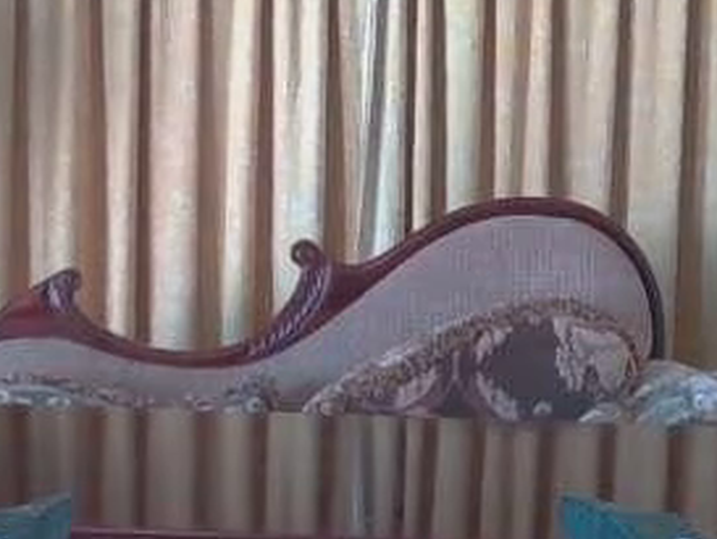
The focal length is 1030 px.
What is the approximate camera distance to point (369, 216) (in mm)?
2884

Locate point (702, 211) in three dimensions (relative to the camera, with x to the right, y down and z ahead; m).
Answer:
(0.949, -0.160, 2.941)

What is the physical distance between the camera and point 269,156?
291.6cm

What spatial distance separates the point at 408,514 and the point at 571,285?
1.53 m

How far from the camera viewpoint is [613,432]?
1154 mm

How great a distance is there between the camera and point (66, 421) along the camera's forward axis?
1117mm

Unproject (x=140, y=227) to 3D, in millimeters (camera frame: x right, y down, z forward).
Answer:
(-627, -120, 2912)

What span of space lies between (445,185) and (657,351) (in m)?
0.82

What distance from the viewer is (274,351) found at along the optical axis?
2375 mm

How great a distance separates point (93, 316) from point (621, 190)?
5.034ft

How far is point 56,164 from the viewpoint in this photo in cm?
287.9

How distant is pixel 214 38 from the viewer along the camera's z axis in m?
2.88

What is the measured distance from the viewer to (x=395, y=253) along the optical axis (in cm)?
240.3

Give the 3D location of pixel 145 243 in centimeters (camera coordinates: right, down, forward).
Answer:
(-61.3, -7.5, 291.7)

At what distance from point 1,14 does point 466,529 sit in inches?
98.81

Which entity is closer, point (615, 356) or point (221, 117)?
point (615, 356)

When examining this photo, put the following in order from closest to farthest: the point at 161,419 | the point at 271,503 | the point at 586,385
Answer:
the point at 271,503, the point at 161,419, the point at 586,385

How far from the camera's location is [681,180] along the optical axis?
2951 millimetres

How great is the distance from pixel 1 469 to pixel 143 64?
2.12 metres

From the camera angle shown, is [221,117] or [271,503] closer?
[271,503]

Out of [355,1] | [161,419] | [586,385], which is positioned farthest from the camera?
[355,1]

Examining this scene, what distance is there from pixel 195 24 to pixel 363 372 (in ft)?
4.02

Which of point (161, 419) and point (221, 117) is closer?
point (161, 419)
